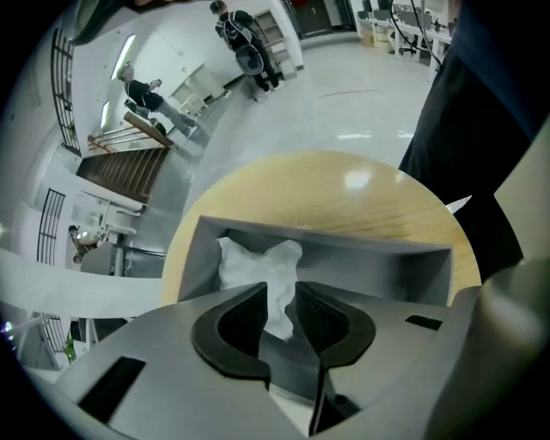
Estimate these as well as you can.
Find the depth of pixel (286, 143). Give it in cm.

119

Quick one: depth of pixel (198, 186), in cm?

119

How far off is pixel (221, 162) from pixel (193, 177), in cm?

41

I'd like to know which is nearer the camera: pixel (248, 107) or pixel (221, 162).

pixel (221, 162)

Which one's nearer, pixel (369, 123) or pixel (183, 174)?

pixel (369, 123)

